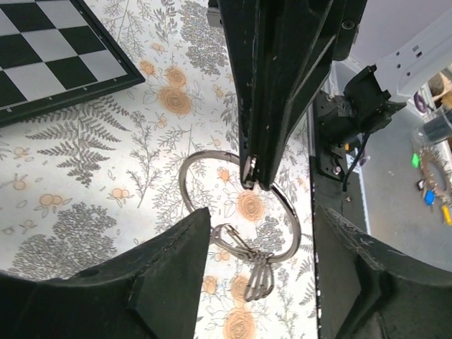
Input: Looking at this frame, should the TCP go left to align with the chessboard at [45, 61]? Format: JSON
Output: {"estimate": true}
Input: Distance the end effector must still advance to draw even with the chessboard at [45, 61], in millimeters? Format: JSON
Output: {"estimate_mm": 204}
